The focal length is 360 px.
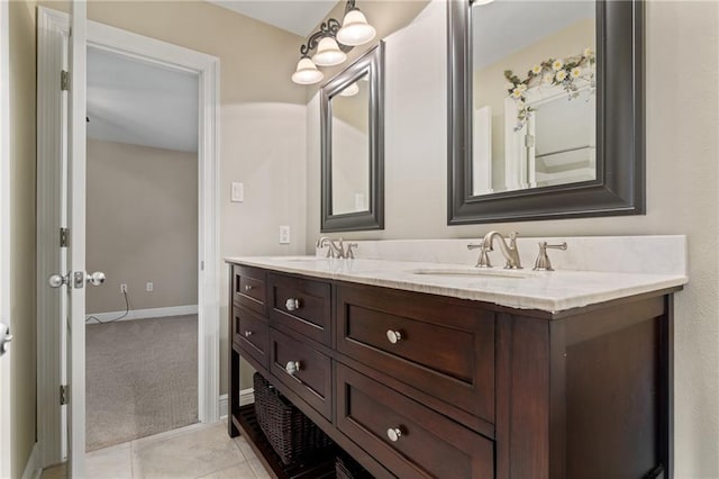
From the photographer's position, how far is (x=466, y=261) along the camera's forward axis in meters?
1.31

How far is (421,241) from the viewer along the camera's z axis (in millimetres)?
1496

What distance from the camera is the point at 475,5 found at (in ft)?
4.41

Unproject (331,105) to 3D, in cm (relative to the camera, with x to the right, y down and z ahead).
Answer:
(-17, -82, 220)

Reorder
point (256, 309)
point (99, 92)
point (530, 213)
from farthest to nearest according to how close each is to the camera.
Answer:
point (99, 92), point (256, 309), point (530, 213)

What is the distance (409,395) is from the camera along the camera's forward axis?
30.9 inches

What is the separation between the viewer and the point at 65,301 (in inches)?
66.9

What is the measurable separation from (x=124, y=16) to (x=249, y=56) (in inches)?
26.0

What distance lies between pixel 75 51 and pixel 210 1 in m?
1.16

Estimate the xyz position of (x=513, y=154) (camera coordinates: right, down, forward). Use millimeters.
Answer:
(532, -292, 1238)

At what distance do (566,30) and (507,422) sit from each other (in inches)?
43.7

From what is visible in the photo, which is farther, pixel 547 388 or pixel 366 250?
pixel 366 250

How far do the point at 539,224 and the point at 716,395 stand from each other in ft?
1.86

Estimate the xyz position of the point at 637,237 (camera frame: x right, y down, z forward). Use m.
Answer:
(0.69, 0.00, 0.89)

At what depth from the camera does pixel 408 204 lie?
5.37 feet

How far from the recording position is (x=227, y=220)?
2.15 metres

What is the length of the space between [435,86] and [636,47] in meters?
0.71

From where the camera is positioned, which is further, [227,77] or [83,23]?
[227,77]

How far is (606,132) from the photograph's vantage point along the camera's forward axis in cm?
97

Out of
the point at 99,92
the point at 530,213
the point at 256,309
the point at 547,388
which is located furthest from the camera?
the point at 99,92

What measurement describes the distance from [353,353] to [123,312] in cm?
472

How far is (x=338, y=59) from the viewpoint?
6.06 ft

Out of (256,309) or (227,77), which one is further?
(227,77)
